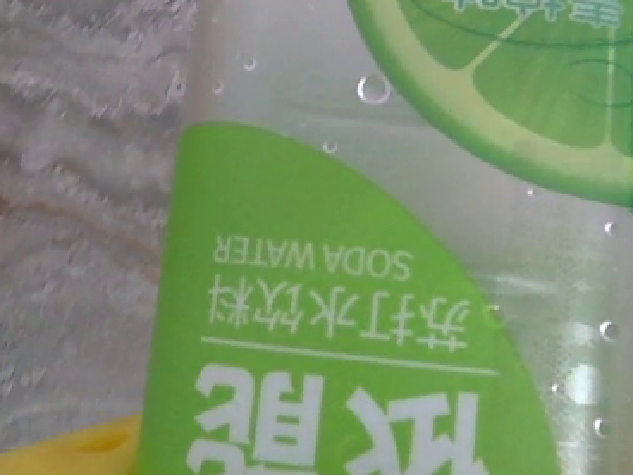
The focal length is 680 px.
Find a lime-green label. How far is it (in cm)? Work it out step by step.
Location: (346, 448)
Endpoints: (154, 345), (538, 396)
Apparent span = √((538 − 154)² + (396 − 345)²) = 387 px
Real span ≈ 3.5 cm
Depth = focal length × real span ÷ apparent span = 680 × 3.5 ÷ 387 = 6.1 cm
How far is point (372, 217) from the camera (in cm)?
6.1
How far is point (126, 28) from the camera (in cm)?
15.1
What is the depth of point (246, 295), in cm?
6.1
